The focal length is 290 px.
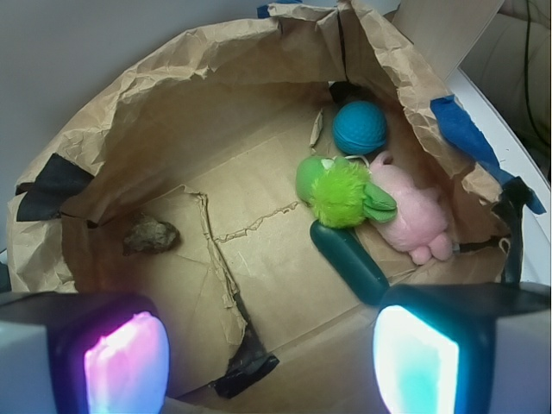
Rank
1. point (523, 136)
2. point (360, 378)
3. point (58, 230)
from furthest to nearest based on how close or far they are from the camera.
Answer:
1. point (523, 136)
2. point (360, 378)
3. point (58, 230)

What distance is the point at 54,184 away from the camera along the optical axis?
0.142 metres

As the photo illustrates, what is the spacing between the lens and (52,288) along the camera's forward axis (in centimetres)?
13.4

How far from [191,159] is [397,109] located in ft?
0.565

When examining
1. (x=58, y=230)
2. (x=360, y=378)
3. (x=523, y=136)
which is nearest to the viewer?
(x=58, y=230)

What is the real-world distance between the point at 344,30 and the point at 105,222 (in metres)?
0.227

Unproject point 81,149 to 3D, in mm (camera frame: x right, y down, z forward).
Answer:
(-100, -34, 153)

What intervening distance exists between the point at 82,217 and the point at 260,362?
168 millimetres

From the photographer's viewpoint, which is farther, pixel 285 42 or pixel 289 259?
pixel 289 259

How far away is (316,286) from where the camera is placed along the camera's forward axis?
0.701ft

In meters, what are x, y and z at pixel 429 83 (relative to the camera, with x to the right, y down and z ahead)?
(0.082, -0.063, 0.133)

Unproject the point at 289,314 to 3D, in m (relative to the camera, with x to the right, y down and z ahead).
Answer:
(0.020, 0.077, 0.211)

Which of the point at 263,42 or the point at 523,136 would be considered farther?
the point at 523,136

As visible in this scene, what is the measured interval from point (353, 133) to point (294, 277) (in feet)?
0.381

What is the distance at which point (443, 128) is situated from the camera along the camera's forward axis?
0.426ft

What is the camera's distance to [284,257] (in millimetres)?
222

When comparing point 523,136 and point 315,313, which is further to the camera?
point 523,136

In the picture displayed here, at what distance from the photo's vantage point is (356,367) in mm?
198

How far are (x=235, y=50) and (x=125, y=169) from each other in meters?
0.123

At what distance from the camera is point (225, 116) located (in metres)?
0.236

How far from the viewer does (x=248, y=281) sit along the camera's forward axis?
0.721 feet

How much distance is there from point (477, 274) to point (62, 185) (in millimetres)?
229

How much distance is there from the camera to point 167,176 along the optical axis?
0.245 meters
